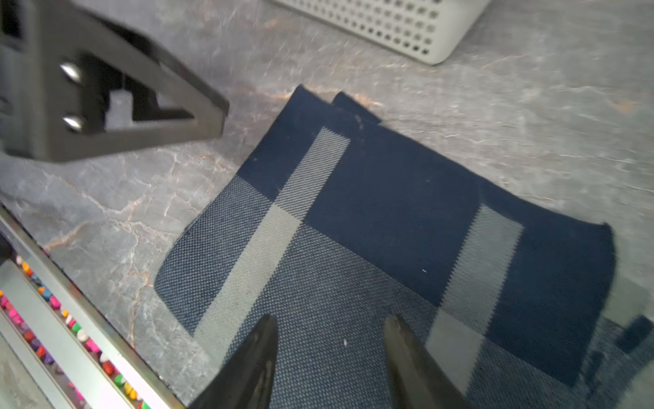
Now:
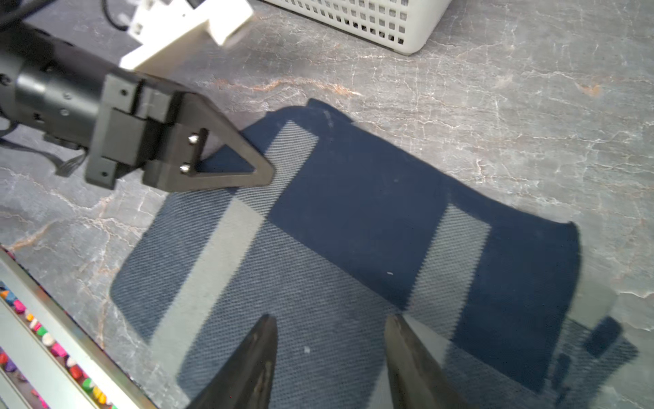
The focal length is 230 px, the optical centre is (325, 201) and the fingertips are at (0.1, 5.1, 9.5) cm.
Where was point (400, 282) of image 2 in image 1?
[434, 279]
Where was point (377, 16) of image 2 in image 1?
[403, 25]
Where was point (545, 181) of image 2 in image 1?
[570, 201]
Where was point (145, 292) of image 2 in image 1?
[188, 288]
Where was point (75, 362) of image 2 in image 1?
[108, 358]
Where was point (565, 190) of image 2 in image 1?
[591, 211]
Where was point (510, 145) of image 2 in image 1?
[535, 162]
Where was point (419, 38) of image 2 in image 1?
[445, 47]
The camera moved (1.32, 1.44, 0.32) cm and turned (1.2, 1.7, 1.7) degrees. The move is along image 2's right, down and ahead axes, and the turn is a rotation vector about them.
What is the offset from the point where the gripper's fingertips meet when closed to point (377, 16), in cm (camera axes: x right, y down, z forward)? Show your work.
Same point in image 1: (403, 25)
Lens distortion: small
With the camera's turn undone = (403, 25) rotated by (-1.2, -1.7, -1.7) degrees = (389, 32)
Parallax in y = 32 - 16 = 16 px
Pixels from centre = 32 - 201 = -169 px
Depth = (focal length · move down - pixels from centre · move ahead) / parallax = (230 · 1.44 - (-169) · 0.32) / 16 = (331.2 - (-54.08)) / 16 = 385.28 / 16 = 24.1 cm
Right of the camera ≈ 5.4 cm
Down from the camera ≈ -18.2 cm
Offset = (right, down, depth) - fingertips = (5.4, -18.2, 24.1) - (0.1, 5.1, 9.5) = (5.3, -23.3, 14.6) cm
Between the fingers? no
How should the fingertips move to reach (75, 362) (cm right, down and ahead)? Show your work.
Same point in image 1: (108, 358)
Lens distortion: small
With the camera's turn undone = (108, 358) rotated by (-1.2, -1.7, -1.7) degrees = (96, 377)
Parallax in x = 96 - 75 = 21 px
Pixels from centre = 96 - 325 = -229 px
Depth = (focal length · move right - pixels from centre · move ahead) / parallax = (230 · 1.32 - (-229) · 0.32) / 21 = (303.6 - (-73.28)) / 21 = 376.88 / 21 = 17.9 cm
Right of the camera ≈ -19.6 cm
Down from the camera ≈ 11.7 cm
Offset = (right, down, depth) - fingertips = (-19.6, 11.7, 17.9) - (0.1, 5.1, 9.5) = (-19.7, 6.6, 8.4) cm
Between the fingers? no
